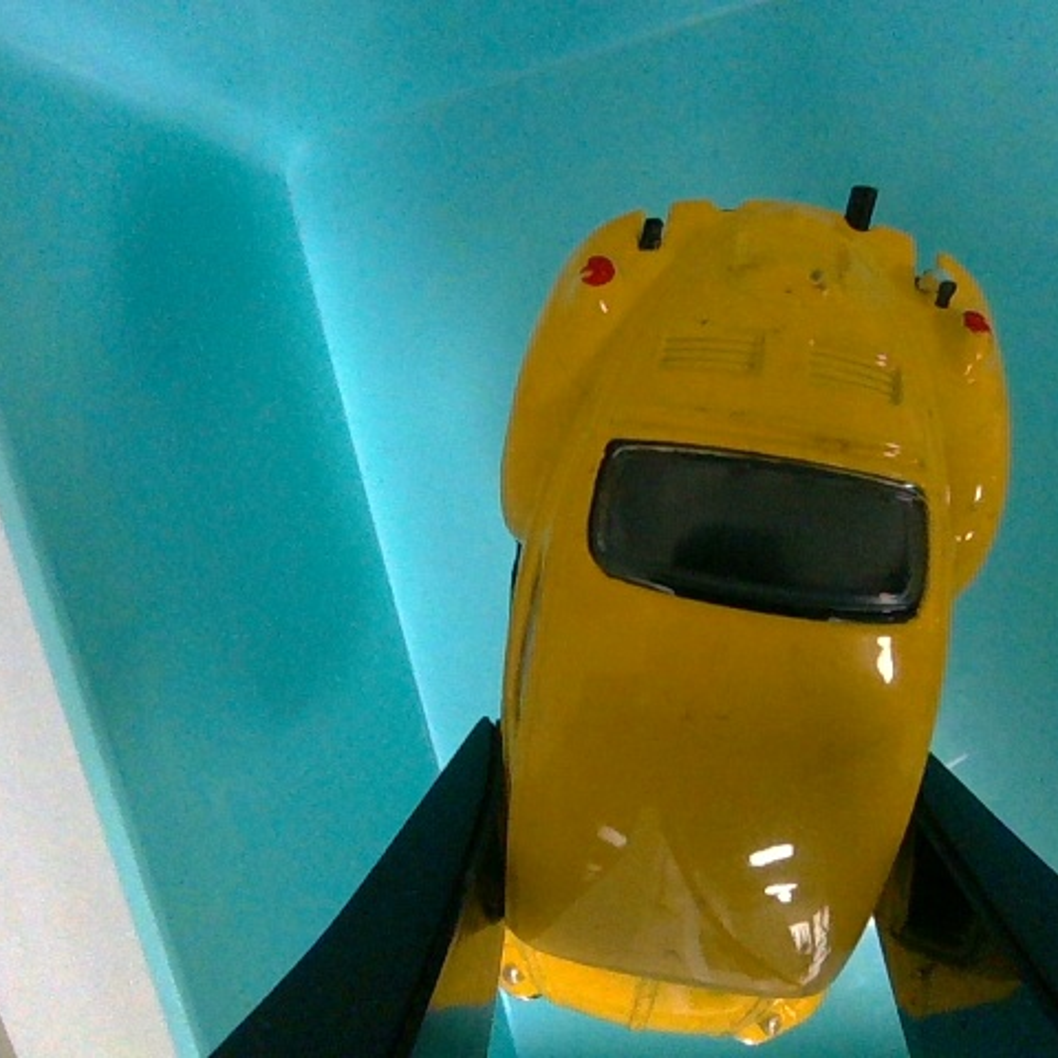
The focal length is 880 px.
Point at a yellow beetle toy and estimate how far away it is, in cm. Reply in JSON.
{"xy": [743, 598], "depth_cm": 6.8}
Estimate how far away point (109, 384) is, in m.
0.151
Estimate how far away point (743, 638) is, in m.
0.068
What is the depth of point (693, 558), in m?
0.069
